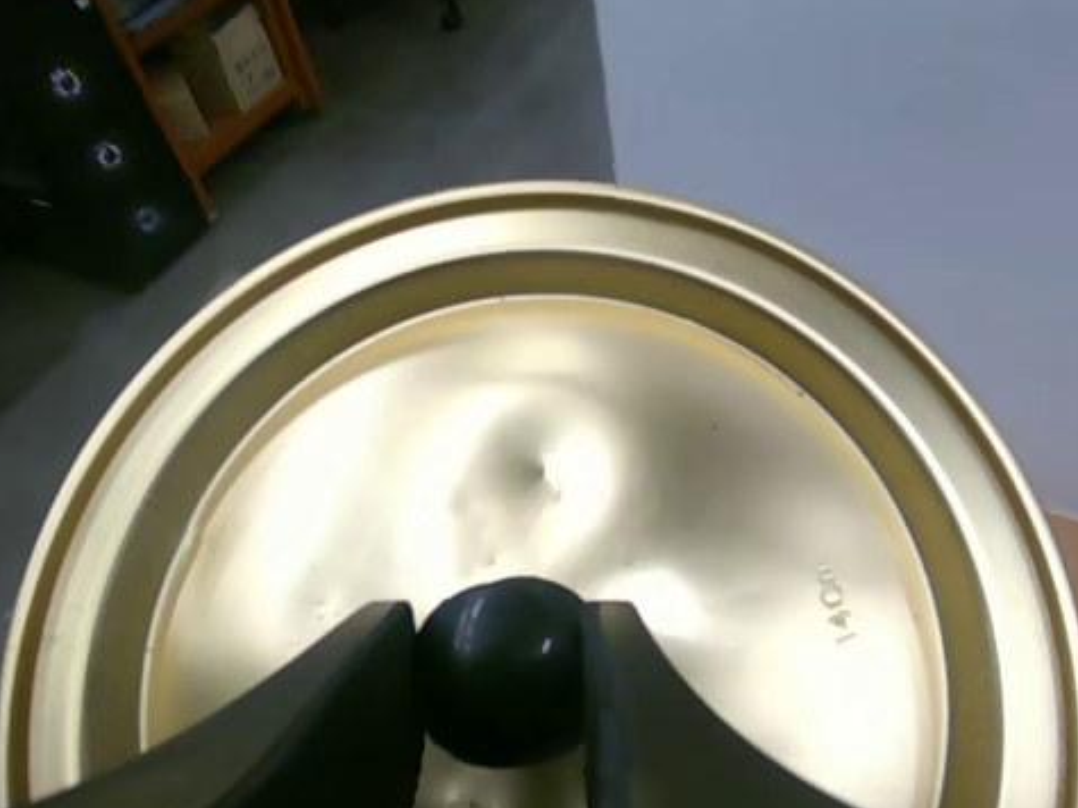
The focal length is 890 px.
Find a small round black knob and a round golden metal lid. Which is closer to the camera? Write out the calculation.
Small round black knob: pixel (500, 654), depth ≈ 12.0 cm
Round golden metal lid: pixel (607, 393), depth ≈ 15.2 cm
Compare the depths: 12.0 < 15.2
Closer: small round black knob
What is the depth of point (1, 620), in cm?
140.9
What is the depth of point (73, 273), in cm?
204.1
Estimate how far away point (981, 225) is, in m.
0.41
